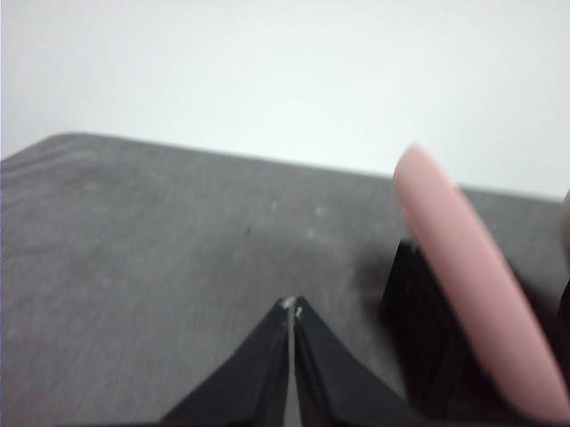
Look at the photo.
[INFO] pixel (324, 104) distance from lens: 27.0 in
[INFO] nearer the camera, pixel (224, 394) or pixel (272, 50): pixel (224, 394)
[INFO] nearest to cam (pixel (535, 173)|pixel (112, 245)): pixel (112, 245)
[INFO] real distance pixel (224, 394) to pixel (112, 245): 15.3 in
